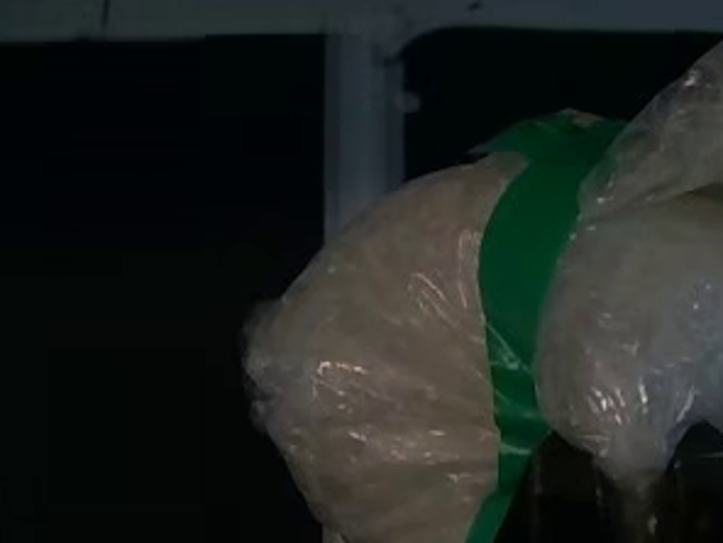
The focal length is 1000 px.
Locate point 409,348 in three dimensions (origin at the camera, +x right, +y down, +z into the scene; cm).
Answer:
(0.6, 0.9, 11.7)

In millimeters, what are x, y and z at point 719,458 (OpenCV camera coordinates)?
(31, 16, 82)

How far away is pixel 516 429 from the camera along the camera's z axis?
0.11 metres

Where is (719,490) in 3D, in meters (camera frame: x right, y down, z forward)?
(0.030, 0.018, 0.079)

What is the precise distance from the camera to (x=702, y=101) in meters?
0.11

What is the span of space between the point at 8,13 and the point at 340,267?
762 mm

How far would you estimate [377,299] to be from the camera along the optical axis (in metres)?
0.12

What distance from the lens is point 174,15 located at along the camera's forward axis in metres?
0.80

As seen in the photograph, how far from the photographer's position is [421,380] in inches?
4.59

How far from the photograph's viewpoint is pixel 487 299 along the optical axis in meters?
0.11

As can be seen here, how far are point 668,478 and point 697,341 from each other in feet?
0.05

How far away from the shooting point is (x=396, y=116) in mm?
739

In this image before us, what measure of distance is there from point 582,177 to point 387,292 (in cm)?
2.8

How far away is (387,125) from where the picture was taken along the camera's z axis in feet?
2.42

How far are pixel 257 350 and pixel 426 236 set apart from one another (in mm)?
36

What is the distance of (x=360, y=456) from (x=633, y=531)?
0.05 metres

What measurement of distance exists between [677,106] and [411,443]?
5.1cm

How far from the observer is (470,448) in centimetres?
11.3
